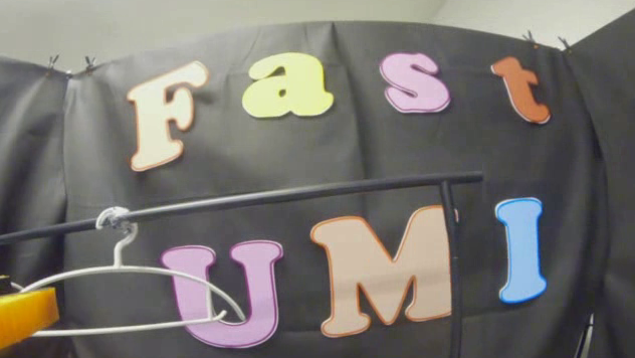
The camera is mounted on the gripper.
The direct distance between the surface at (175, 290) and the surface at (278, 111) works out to 58.1 cm.
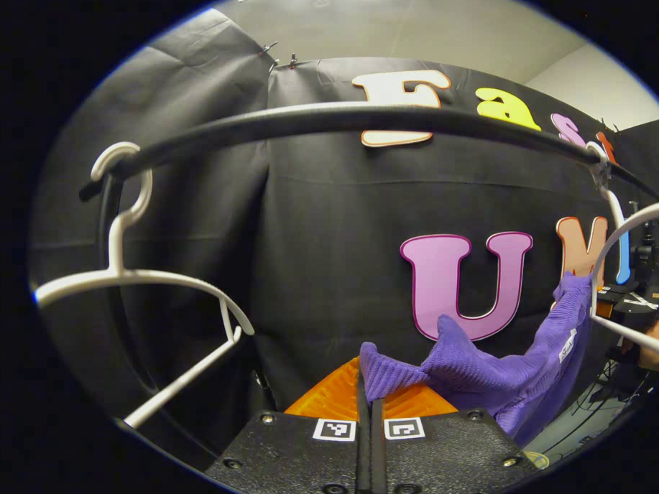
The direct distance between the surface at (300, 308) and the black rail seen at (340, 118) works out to 39.2 cm.
